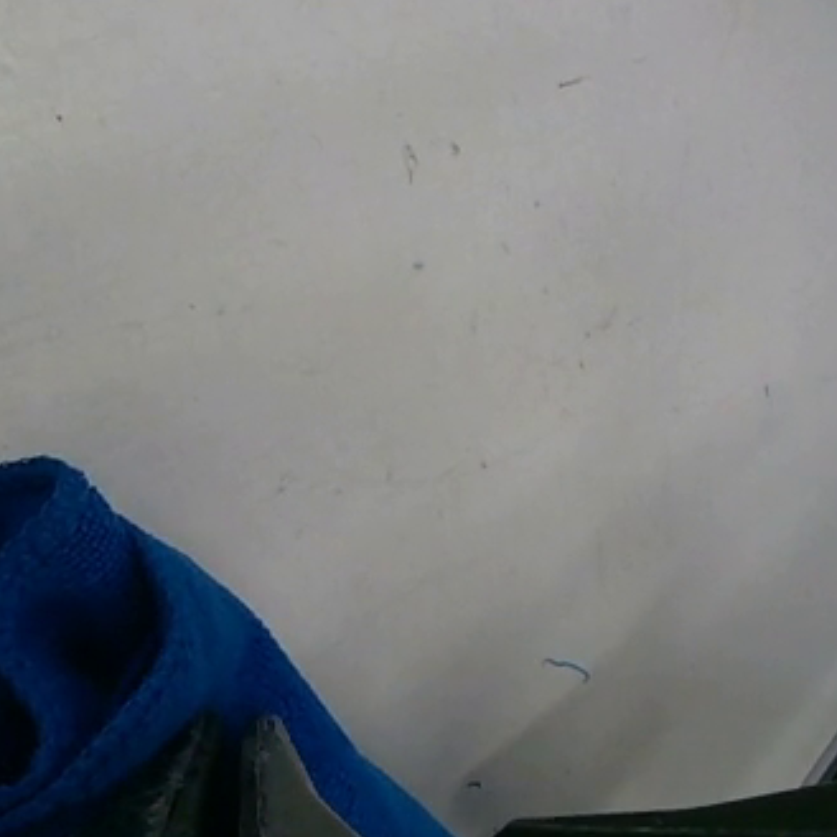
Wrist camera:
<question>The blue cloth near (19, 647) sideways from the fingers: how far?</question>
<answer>left by 27 mm</answer>
